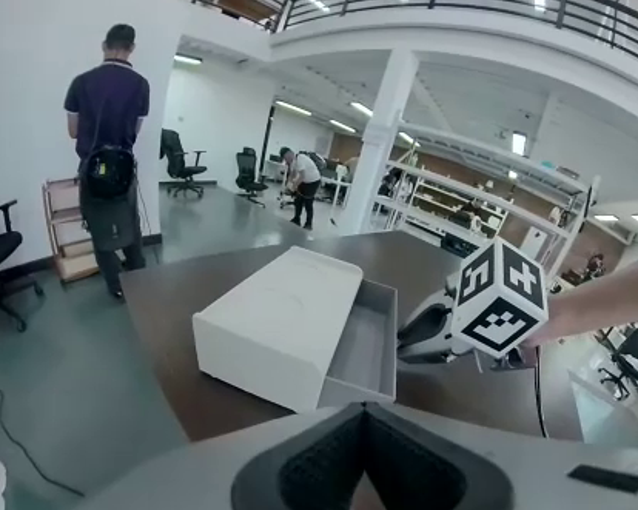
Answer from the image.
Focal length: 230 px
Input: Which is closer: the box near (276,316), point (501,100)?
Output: Going with the box near (276,316).
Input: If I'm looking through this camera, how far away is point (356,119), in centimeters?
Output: Maybe 515.1 centimeters.
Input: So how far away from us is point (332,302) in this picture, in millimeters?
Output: Roughly 297 millimeters from the viewpoint.
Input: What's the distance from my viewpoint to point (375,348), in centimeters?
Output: About 32.7 centimeters from the camera.
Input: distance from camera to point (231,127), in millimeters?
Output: Maybe 4611 millimeters.
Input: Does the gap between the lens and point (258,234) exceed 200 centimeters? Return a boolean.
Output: True
